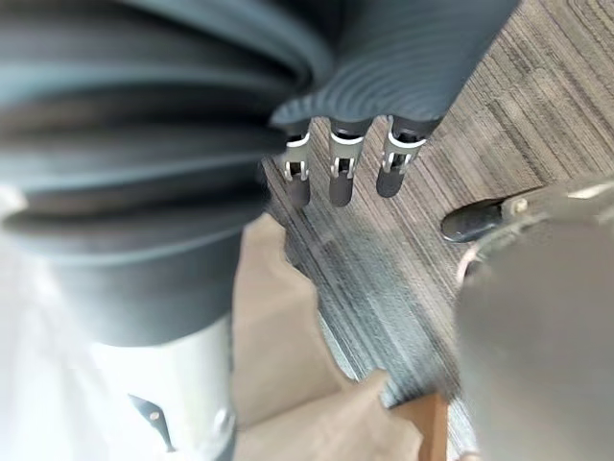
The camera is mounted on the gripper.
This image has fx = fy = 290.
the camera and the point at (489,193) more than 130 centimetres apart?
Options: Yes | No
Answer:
No
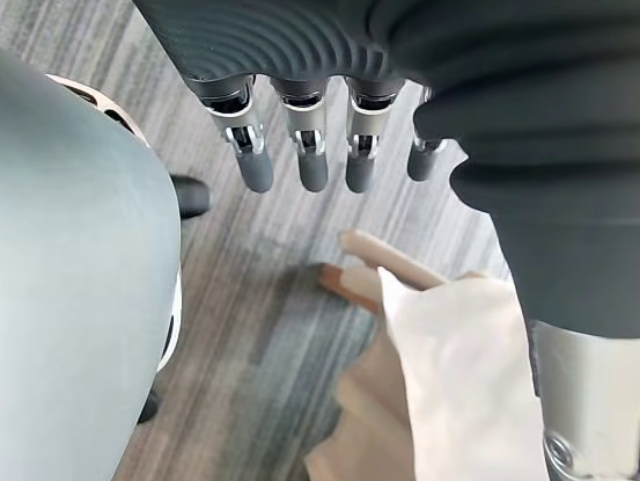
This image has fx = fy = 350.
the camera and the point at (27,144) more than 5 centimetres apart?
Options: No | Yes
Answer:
Yes
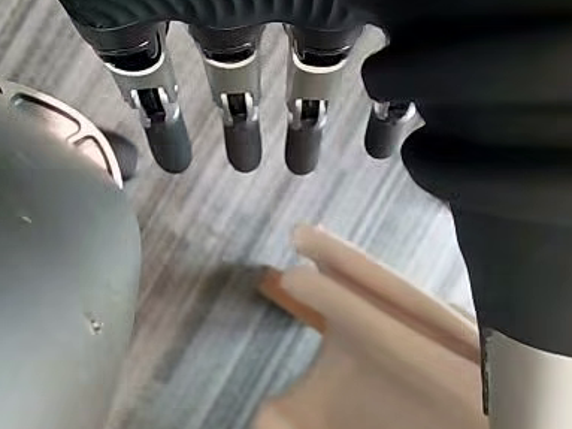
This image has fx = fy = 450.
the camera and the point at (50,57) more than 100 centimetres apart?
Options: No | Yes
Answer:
No
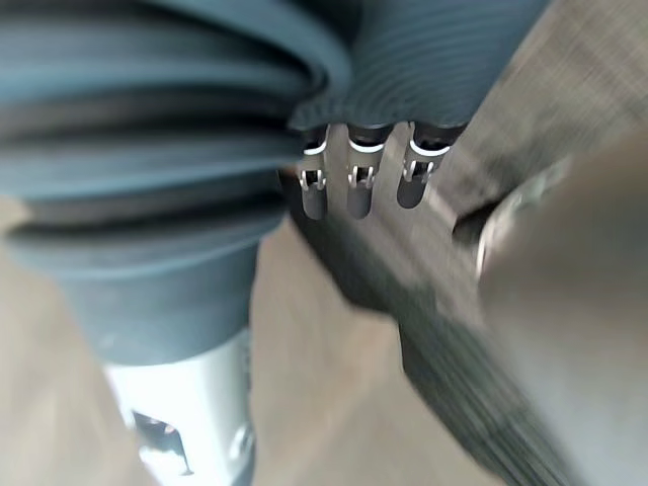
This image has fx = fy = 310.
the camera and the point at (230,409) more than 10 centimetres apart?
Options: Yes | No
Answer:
No
